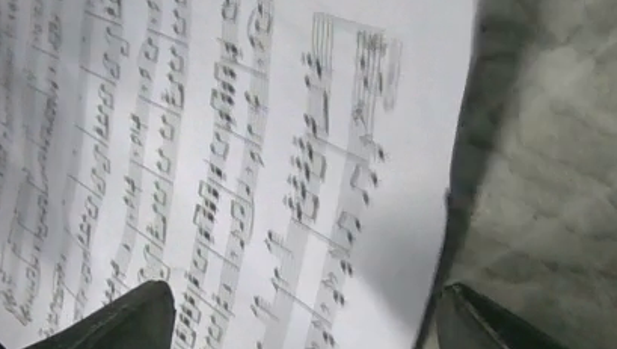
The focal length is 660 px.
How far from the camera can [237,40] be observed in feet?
0.636

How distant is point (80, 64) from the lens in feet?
0.852

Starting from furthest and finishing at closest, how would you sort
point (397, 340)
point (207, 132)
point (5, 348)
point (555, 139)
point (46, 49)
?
1. point (5, 348)
2. point (46, 49)
3. point (207, 132)
4. point (397, 340)
5. point (555, 139)

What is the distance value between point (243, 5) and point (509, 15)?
0.081m

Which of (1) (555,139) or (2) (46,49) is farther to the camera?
(2) (46,49)

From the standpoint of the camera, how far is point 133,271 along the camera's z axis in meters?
0.244

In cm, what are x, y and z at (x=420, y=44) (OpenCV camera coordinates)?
(2.5, -2.9, 14.6)

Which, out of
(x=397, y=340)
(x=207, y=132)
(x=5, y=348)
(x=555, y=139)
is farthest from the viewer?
(x=5, y=348)

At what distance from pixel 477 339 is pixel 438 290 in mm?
48

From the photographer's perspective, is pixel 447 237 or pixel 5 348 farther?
pixel 5 348

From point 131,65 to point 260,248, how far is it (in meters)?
0.087

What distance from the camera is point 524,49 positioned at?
0.136 meters

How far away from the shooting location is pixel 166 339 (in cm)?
14.3

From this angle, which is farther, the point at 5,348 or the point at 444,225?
the point at 5,348

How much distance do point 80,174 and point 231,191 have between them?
94 mm

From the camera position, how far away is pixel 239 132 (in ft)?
0.648

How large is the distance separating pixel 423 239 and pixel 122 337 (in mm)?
72

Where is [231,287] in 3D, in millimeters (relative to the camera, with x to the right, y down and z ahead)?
(-24, 36, 205)

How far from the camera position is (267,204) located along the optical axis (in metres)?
0.191

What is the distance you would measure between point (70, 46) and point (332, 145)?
14.4 cm

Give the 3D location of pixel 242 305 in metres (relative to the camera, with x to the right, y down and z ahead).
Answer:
(-0.020, 0.041, 0.202)

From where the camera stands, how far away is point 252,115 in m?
0.192

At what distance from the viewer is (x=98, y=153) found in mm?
256
